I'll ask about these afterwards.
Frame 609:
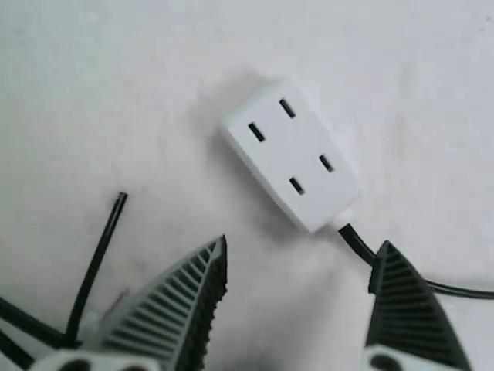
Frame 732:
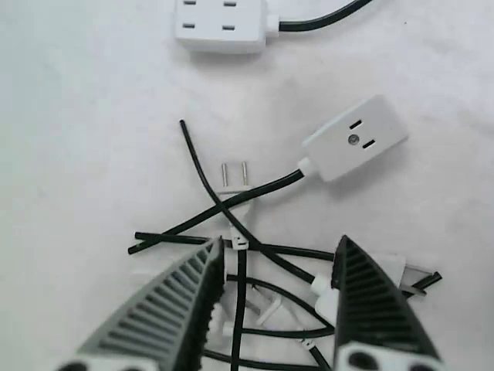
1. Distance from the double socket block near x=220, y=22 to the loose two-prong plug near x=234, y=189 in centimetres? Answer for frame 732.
~8.8 centimetres
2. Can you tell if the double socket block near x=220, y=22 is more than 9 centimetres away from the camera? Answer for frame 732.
yes
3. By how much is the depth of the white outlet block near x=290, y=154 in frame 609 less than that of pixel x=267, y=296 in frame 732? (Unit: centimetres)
10.5 centimetres
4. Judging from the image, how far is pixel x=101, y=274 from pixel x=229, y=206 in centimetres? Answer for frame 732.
~10.1 centimetres
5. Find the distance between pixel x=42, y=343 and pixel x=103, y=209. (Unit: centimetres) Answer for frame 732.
~12.4 centimetres
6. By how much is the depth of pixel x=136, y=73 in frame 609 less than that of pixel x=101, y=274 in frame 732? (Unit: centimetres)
12.1 centimetres
